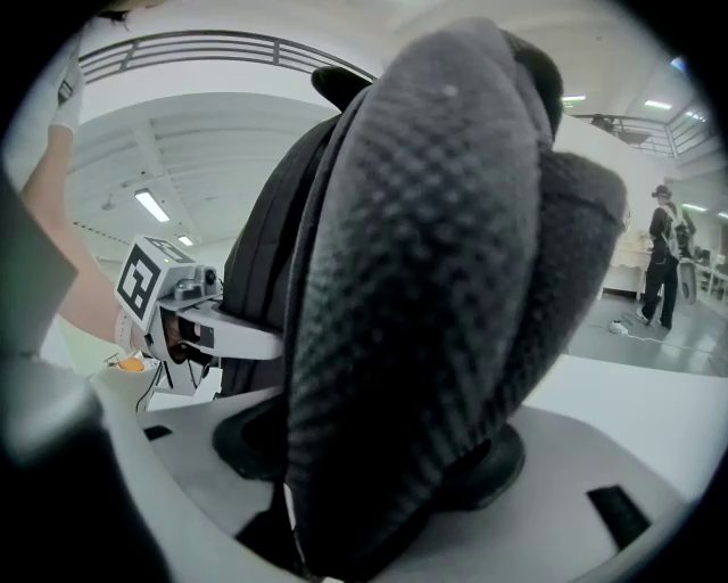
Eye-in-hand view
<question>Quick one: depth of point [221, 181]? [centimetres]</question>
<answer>roughly 192.8 centimetres</answer>
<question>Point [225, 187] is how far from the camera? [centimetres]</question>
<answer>roughly 212.3 centimetres</answer>
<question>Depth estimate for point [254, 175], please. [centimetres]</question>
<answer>roughly 219.8 centimetres</answer>
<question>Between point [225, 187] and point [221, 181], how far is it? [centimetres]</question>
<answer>roughly 20.9 centimetres</answer>
